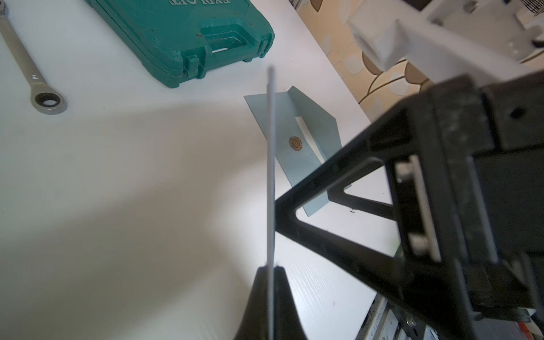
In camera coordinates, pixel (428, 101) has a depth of 2.5 inches.
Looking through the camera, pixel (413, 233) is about 2.8 inches away.
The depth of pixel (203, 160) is 9.5 inches.
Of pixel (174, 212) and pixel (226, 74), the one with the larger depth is pixel (226, 74).
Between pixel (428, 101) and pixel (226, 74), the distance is 12.6 inches.
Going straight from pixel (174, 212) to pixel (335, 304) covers 9.2 inches.
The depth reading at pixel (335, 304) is 10.0 inches.
